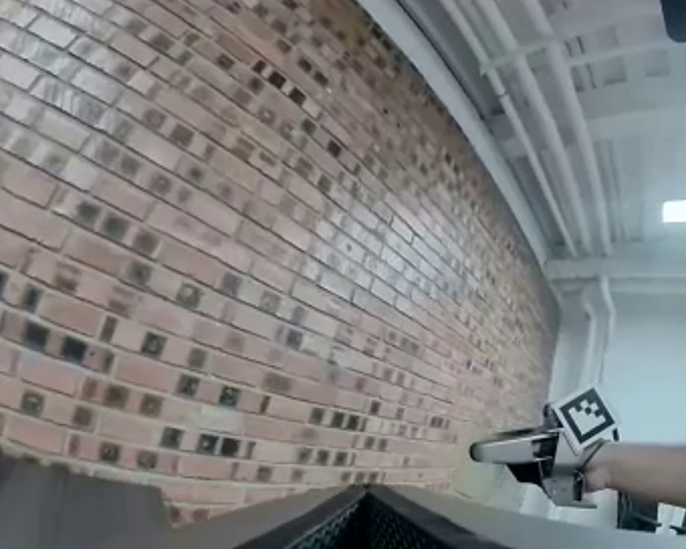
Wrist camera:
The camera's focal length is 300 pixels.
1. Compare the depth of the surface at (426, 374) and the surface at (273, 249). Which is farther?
the surface at (426, 374)
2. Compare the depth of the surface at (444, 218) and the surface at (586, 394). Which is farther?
the surface at (444, 218)
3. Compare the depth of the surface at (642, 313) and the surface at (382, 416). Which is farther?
the surface at (642, 313)
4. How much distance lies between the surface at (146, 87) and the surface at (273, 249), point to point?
about 472 millimeters
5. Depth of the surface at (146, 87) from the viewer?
about 575 millimeters
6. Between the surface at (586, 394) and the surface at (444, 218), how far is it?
about 1051 millimeters
